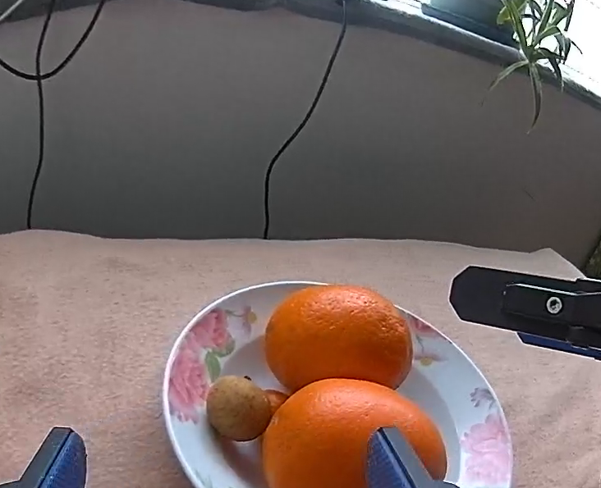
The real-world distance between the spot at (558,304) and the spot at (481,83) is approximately 0.487 m.
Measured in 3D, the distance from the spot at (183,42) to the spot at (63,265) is 0.228 m.
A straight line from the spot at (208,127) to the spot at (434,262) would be 0.237 m long.
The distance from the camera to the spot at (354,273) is 0.379 m.
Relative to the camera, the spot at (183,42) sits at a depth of 0.408 m.
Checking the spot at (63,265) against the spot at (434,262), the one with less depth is the spot at (63,265).
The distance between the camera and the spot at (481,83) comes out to 0.549 m.
